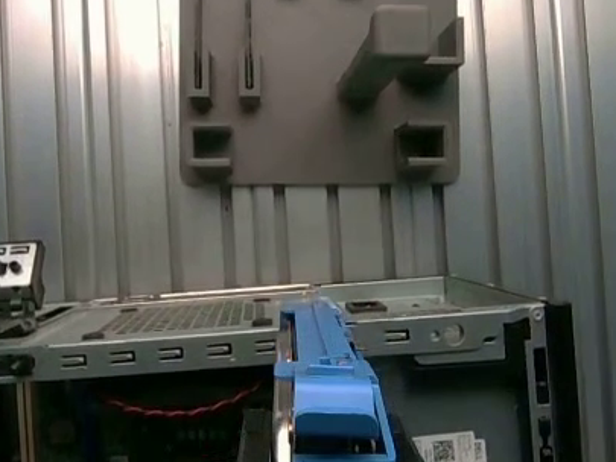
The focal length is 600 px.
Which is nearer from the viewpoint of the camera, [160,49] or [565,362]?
[565,362]

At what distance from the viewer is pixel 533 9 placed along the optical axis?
462 mm

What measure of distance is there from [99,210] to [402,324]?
0.850ft

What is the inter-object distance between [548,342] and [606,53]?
28.1 cm

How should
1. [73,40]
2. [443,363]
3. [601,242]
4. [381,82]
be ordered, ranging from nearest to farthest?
[443,363] < [381,82] < [73,40] < [601,242]

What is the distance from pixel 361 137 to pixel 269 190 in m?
0.08

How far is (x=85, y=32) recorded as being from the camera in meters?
0.44

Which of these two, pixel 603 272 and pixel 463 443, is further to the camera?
pixel 603 272

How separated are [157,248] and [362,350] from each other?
0.707 feet

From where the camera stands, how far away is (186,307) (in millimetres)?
359

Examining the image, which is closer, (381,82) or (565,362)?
(565,362)

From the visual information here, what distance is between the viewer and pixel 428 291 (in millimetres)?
445

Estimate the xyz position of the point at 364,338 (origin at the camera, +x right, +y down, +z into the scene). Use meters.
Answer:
(0.025, 0.049, 0.280)

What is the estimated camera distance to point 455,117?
0.45 meters

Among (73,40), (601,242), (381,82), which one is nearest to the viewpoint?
(381,82)

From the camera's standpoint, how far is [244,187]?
0.44m

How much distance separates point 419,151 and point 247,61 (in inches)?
5.43

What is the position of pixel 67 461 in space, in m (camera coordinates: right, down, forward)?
(-0.169, 0.162, 0.417)

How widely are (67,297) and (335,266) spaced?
0.653ft

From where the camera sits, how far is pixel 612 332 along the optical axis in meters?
0.47

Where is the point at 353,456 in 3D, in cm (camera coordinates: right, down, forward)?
(0.8, 4.1, 11.2)

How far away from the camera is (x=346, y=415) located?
114 mm

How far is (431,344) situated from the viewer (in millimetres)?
282
